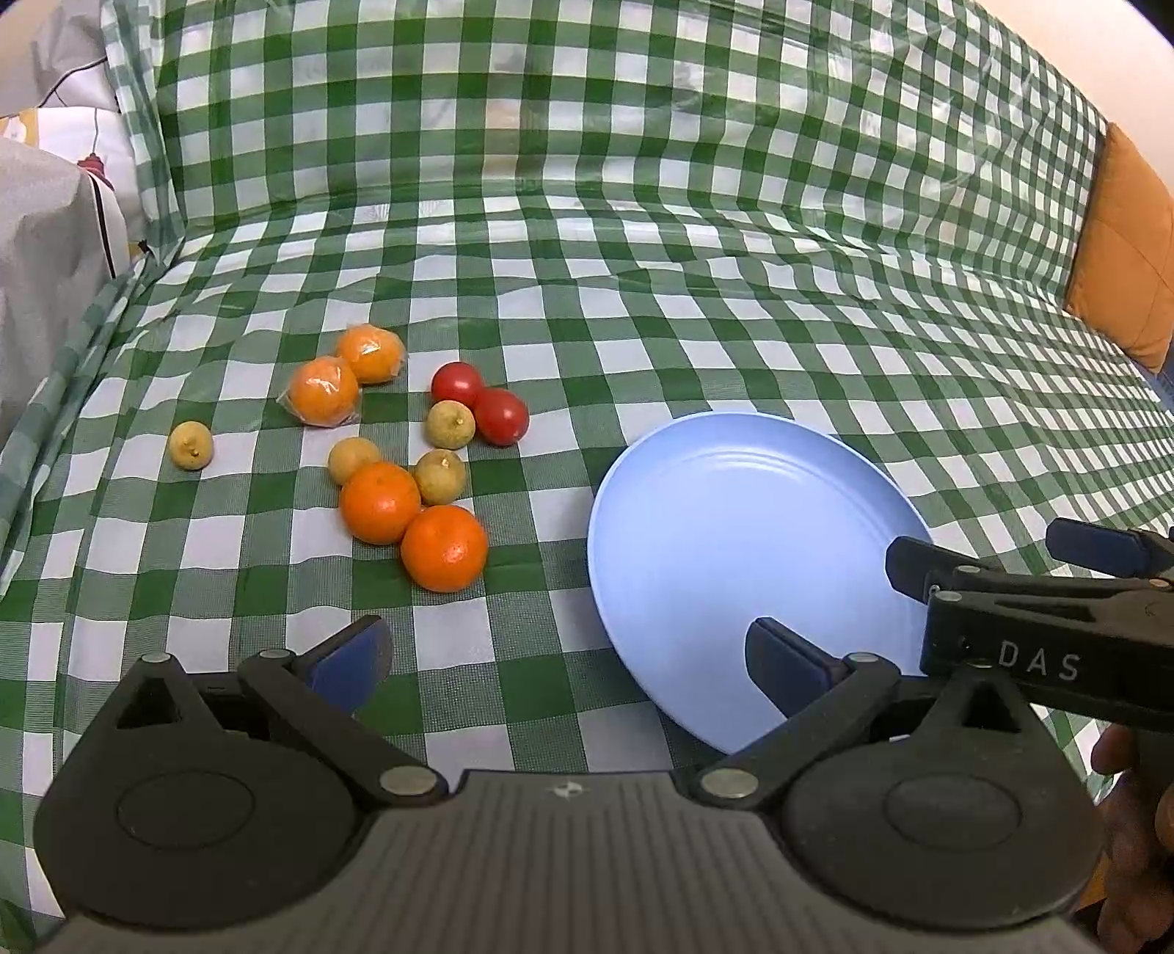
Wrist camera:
Q: Suppose the fingers open to 2.1 centimetres. Is the red tomato at pixel <499, 412> too wide to slip between them? Write 1 for yes and 0 for no.
A: 1
Q: Would the robot find the orange at pixel <446, 544> narrow enough for its fingers, which open to 9 centimetres? Write 1 for yes and 0 for no.
A: 1
Q: In which direction, left or right, would the yellow fruit at pixel <352, 452> need to slide to be horizontally centred in this wrist-camera image?
A: right
